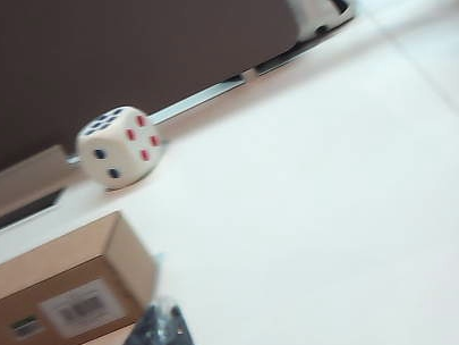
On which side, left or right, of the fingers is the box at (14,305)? My answer: left.
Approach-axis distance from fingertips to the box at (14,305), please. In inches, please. 8.1 in from the fingertips.
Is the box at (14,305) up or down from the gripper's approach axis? It's down.
